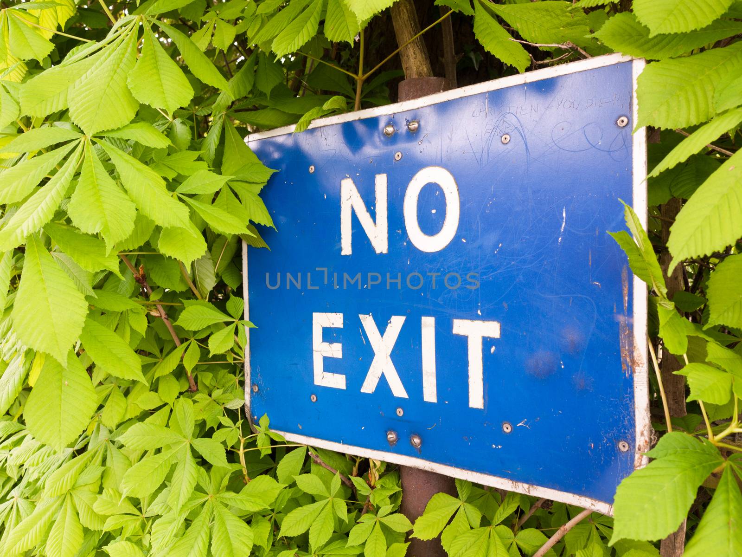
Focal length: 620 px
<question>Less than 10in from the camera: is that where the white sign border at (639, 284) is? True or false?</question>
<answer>false</answer>
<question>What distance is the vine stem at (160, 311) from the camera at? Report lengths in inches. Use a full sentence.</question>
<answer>Measured from the camera, the vine stem at (160, 311) is 35.5in away.</answer>
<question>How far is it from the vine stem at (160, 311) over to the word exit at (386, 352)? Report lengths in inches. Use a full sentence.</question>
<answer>The Euclidean distance from the vine stem at (160, 311) to the word exit at (386, 352) measures 14.6in.</answer>
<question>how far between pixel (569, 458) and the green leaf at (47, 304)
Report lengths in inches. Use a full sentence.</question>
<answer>The distance separating pixel (569, 458) and the green leaf at (47, 304) is roughly 21.2in.</answer>
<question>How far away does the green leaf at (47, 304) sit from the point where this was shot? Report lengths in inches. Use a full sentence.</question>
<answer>The green leaf at (47, 304) appears at a camera distance of 24.6in.</answer>
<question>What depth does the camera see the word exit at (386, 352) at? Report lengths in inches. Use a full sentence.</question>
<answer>The word exit at (386, 352) has a depth from the camera of 28.5in.</answer>
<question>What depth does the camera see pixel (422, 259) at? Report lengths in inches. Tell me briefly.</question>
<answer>From the viewpoint of this photo, pixel (422, 259) is 27.5in away.</answer>
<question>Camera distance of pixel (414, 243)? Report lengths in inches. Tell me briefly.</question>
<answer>The scene depth at pixel (414, 243) is 27.6in.</answer>
